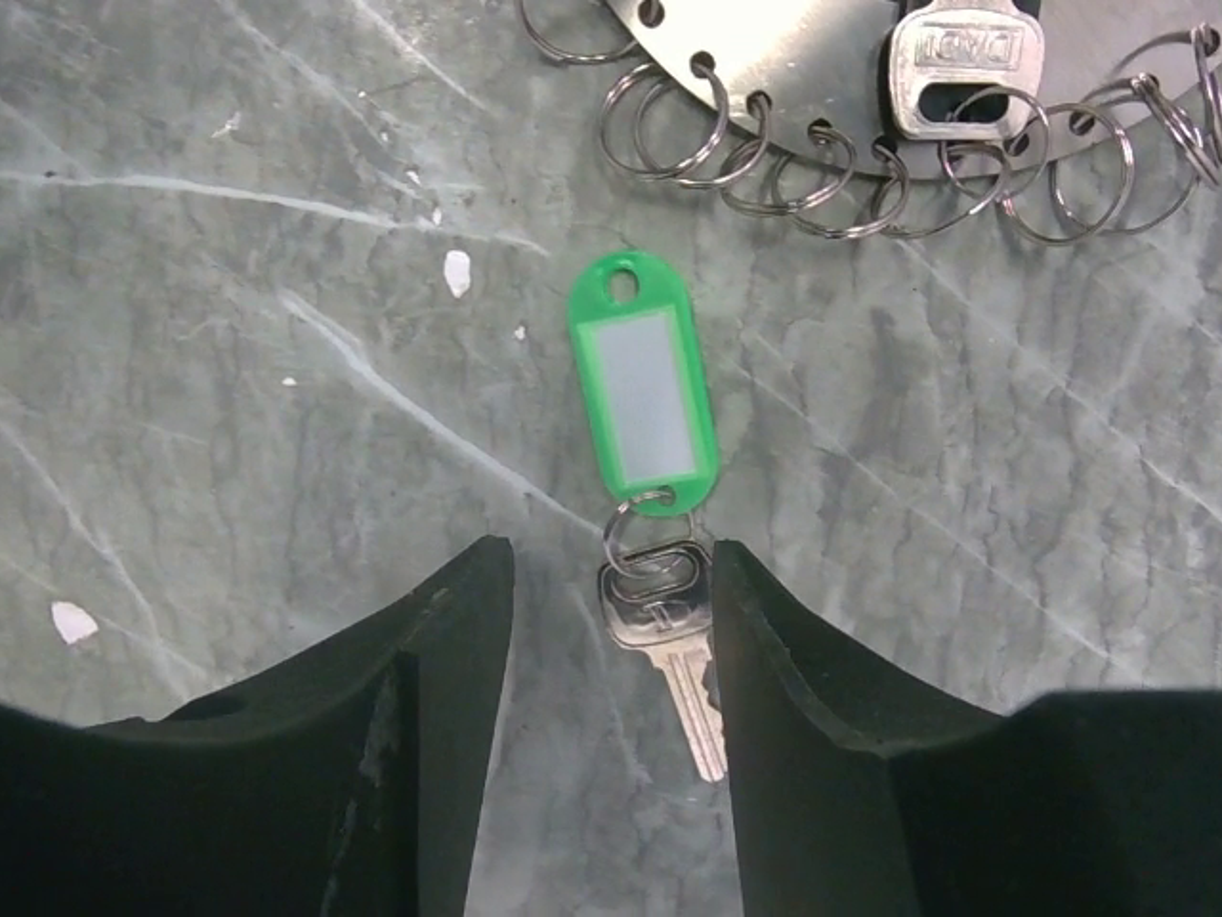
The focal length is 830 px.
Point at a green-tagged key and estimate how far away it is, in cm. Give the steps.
Location: (636, 344)
Opposite edges: (618, 252), (669, 515)
Apparent size = √((669 - 618)² + (515 - 252)²) = 268 px
Real size ≈ 4.9 cm
Distance from the camera = focal length × real size / apparent size = 830 × 4.9 / 268 = 15.2 cm
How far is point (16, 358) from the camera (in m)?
0.154
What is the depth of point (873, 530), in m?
0.161
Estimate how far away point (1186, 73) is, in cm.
13.8
